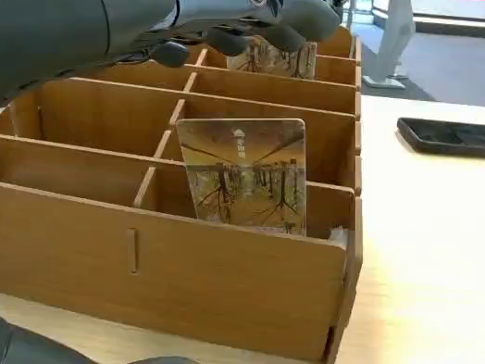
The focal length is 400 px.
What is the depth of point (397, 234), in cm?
28.5
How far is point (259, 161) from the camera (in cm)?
16.6
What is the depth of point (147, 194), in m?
0.185
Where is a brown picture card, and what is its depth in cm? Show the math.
Position in the image: (244, 171)
Edges: (187, 176), (305, 176)
Apparent size = 305 - 187 = 118 px
Actual size ≈ 5.1 cm
Distance from the camera = focal length × actual size / apparent size = 400 × 5.1 / 118 = 17.3 cm
